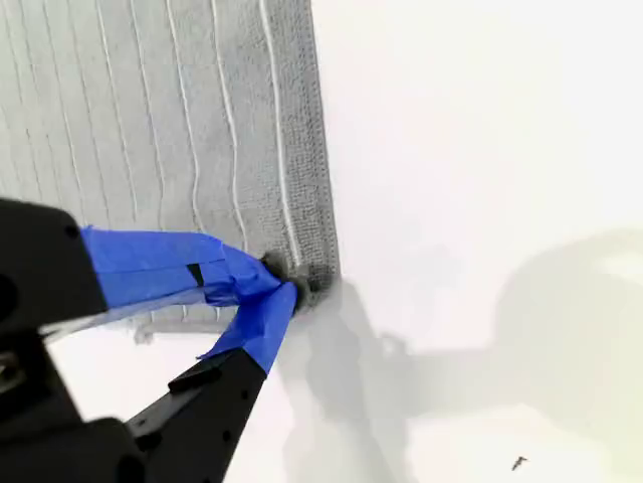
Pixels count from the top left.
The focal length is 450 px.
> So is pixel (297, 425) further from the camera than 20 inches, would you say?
No.
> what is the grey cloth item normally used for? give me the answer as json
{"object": "grey cloth", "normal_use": "drying or wiping things"}
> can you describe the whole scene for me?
a black gripper with blue tape on its fingers is pinching the corner of a grey striped cloth on a bright white surface. soft shadows fall across the surface to the right of the cloth. there's also a tiny dark speck near the bottom right.
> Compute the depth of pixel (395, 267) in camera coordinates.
5.8 inches.
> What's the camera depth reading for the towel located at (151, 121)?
7.8 inches.
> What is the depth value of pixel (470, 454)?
5.6 inches.
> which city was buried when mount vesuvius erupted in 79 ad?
the roman city of pompeii was buried, along with nearby herculaneum.
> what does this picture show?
a robot-style gripper with blue-taped fingers holding the corner of a grey striped cloth on a white surface.
